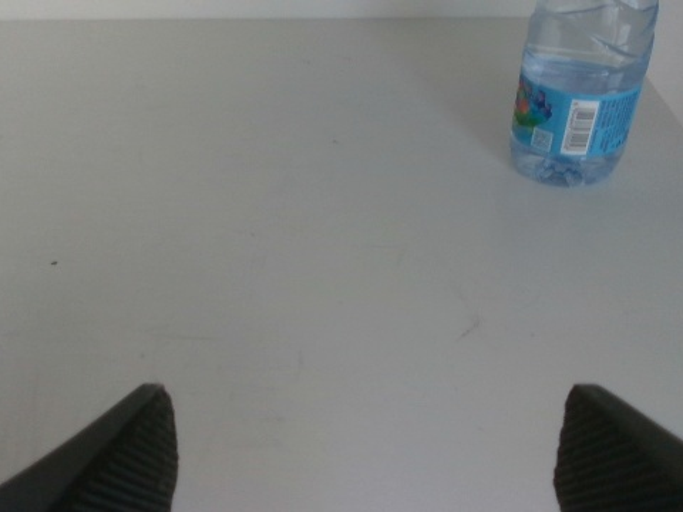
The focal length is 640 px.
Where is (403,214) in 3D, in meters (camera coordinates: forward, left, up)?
(0.366, -0.035, 0.024)

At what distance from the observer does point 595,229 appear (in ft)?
1.158

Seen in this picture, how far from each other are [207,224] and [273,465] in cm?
15.7

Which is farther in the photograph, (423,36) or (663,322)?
(423,36)

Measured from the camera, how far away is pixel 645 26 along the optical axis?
316 millimetres

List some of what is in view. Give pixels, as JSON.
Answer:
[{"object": "standing water bottle", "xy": [581, 87]}]

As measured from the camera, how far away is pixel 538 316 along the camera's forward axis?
30.5 centimetres

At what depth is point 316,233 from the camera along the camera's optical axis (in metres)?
0.353

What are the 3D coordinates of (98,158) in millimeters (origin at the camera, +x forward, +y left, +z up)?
(411, 155, 62)

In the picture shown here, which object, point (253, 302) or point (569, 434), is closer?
point (569, 434)

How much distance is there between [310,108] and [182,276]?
185 millimetres

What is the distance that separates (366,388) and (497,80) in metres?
0.307

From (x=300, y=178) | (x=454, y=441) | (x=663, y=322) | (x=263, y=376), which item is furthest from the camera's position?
(x=300, y=178)

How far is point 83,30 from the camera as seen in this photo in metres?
0.568

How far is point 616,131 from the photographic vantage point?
0.355 metres

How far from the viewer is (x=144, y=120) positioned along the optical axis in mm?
447

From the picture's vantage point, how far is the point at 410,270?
330 mm

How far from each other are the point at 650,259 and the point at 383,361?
0.156 metres
